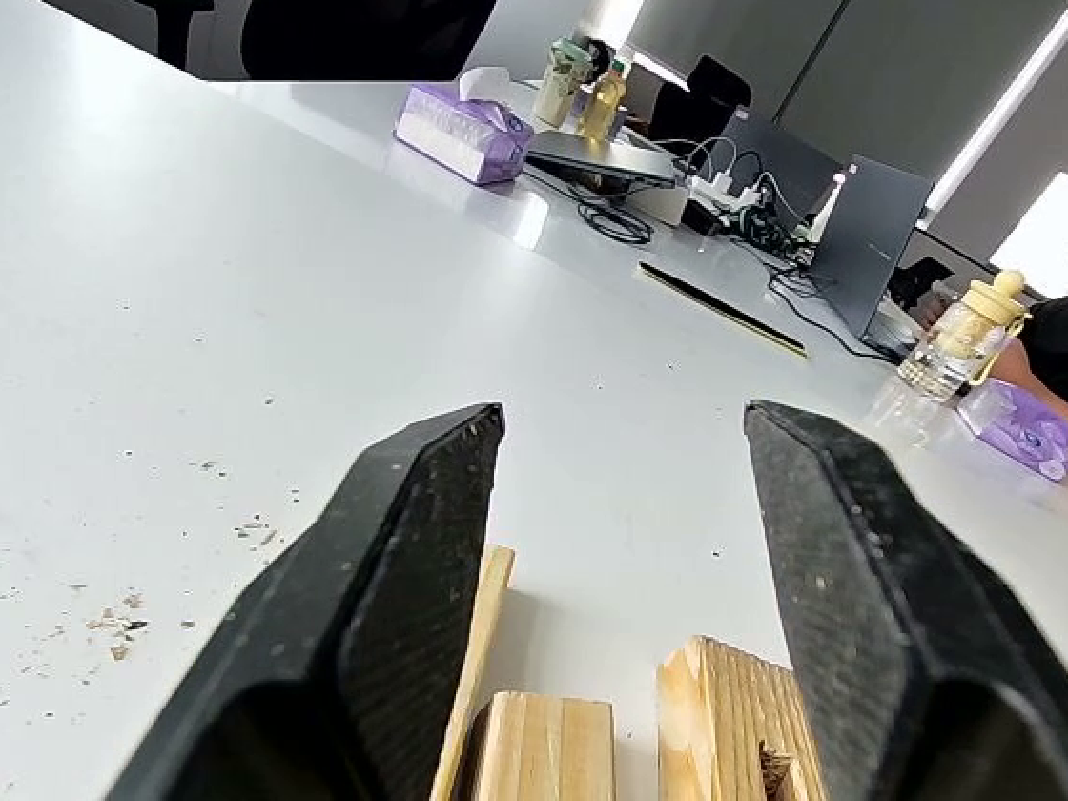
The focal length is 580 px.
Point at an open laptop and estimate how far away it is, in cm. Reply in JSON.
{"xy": [862, 239], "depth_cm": 92.7}
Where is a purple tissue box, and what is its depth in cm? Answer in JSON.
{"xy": [466, 132], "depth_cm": 56.7}
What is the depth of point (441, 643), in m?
0.072
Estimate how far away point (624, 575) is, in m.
0.236
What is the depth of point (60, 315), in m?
0.206
